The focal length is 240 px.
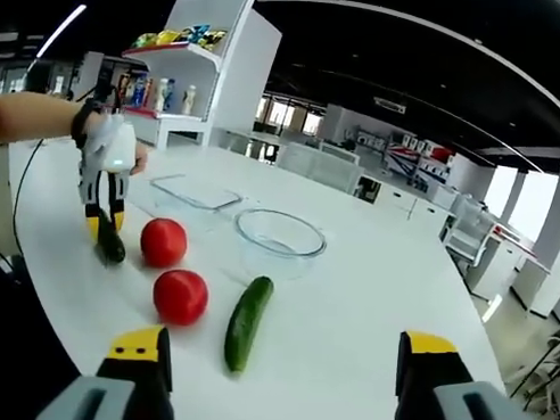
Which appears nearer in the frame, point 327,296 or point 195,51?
point 327,296

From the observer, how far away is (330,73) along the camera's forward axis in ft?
15.82

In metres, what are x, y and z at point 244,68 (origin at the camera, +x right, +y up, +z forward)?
(-0.496, 1.924, 2.840)

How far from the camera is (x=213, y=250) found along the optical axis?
410mm

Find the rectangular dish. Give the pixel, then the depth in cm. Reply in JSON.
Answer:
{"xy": [194, 191], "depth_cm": 50.8}

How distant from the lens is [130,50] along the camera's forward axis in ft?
3.40

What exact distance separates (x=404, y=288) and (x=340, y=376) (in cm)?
30.1

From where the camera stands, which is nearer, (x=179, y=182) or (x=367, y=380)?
(x=367, y=380)

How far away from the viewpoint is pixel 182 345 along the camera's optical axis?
218 mm

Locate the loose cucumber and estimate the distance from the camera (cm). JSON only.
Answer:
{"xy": [247, 322], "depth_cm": 24.7}

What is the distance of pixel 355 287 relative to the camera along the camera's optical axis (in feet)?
1.37

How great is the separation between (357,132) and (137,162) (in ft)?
19.98

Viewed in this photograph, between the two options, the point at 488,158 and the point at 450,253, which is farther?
the point at 488,158

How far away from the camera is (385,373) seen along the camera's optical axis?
0.775 ft

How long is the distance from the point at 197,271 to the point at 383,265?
0.42 m

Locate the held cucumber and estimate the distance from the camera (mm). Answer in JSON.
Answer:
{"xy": [110, 246], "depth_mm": 286}

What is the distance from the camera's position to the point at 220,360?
0.22m

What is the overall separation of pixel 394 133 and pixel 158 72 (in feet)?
18.56

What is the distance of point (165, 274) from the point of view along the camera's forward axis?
24.7cm

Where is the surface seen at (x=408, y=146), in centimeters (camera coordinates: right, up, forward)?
(324.3, 165.4, 534.9)

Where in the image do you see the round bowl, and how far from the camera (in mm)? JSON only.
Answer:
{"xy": [280, 240], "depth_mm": 441}
